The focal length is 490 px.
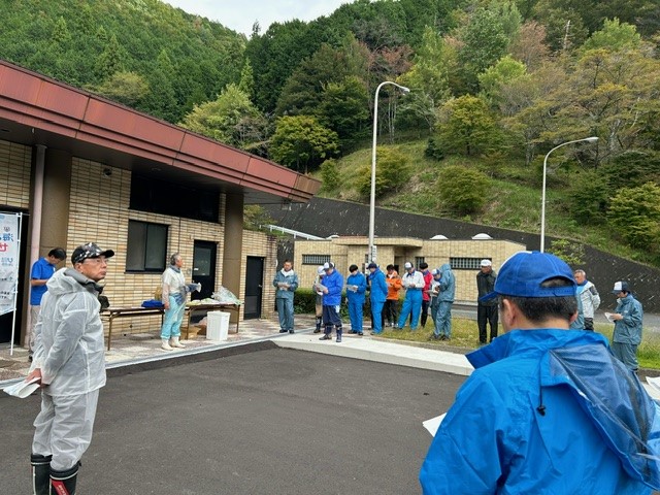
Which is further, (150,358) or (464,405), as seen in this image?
(150,358)

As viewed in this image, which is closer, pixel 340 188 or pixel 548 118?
pixel 548 118

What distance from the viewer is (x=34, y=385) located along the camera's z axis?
3355 millimetres

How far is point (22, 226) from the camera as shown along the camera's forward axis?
9.40 m

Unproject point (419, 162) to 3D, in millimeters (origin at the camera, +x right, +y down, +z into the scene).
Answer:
(8352, -7966, 45938)

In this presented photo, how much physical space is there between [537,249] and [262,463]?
98.0ft

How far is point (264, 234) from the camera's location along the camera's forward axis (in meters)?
16.0

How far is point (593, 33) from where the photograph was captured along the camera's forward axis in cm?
5075

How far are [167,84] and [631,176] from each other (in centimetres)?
5338

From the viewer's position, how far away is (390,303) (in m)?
14.5

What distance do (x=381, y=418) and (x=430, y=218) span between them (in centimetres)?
2861

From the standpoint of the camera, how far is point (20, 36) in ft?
197

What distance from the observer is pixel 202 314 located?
13.4 m

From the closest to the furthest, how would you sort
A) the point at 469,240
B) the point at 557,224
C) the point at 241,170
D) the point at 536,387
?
the point at 536,387
the point at 241,170
the point at 469,240
the point at 557,224

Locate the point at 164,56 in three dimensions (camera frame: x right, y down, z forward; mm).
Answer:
(-23825, -27536, 70625)

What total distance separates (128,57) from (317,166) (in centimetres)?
3476

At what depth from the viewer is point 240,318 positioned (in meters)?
15.0

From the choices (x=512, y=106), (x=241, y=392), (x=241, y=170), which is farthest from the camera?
(x=512, y=106)

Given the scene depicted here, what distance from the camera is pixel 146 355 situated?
8.88 metres

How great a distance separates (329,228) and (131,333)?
2756 cm

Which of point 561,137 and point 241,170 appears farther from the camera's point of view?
point 561,137

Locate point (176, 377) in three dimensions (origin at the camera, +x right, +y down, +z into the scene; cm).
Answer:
(-241, 206, 773)

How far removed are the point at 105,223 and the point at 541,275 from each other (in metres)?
10.7
